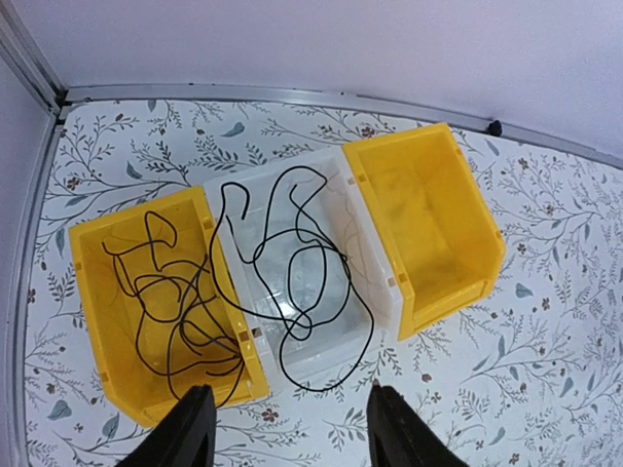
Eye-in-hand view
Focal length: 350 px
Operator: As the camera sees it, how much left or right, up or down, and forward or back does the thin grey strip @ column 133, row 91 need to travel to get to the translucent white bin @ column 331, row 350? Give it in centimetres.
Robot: 23 right / 27 down / 12 back
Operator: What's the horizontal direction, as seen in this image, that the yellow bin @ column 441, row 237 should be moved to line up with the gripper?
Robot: left
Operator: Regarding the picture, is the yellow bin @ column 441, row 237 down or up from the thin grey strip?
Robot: down
